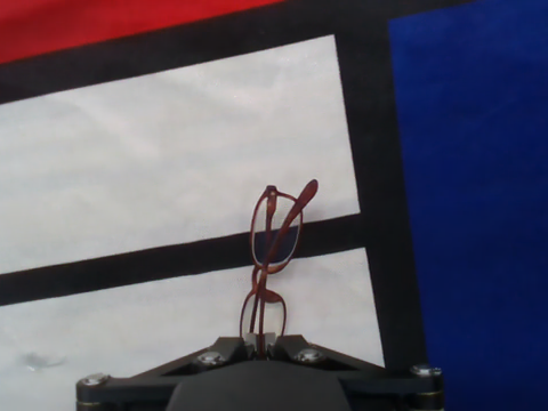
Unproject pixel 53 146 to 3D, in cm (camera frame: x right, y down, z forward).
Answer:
(-12.2, -3.3, 28.5)

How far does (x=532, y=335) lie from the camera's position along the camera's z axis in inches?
12.05

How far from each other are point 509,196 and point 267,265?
0.138m

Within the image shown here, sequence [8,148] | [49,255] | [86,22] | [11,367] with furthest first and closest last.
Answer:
[11,367] > [49,255] > [8,148] > [86,22]

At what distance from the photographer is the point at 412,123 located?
0.270 metres

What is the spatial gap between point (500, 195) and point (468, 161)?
0.087 feet

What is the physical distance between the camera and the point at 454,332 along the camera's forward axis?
1.013ft

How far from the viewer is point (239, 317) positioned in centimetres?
31.4

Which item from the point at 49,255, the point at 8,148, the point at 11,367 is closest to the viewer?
the point at 8,148

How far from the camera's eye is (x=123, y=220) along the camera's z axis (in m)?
0.297

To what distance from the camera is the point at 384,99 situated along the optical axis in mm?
267

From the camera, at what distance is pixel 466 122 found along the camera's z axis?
10.57 inches

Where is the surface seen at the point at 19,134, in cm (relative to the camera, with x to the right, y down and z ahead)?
(-14.0, -3.9, 28.3)

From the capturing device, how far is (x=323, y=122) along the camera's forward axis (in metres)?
0.272

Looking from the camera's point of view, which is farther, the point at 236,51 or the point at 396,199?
the point at 396,199

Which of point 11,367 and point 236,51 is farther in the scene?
point 11,367

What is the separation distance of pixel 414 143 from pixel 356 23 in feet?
0.225

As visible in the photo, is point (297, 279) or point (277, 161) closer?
point (277, 161)

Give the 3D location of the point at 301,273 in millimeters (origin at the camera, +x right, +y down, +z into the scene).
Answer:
(16, 40, 302)

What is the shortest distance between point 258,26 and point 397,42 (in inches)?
2.76

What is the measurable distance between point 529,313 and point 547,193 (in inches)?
2.86

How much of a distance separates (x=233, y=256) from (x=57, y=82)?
0.440 feet

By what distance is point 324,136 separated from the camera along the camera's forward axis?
0.275m
